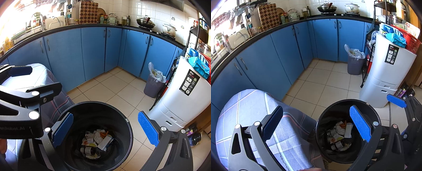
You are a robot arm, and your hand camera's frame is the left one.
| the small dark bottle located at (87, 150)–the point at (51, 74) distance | 40.0 centimetres. |
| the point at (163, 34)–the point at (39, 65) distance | 150.2 centimetres. |
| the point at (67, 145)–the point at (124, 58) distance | 134.9 centimetres. |
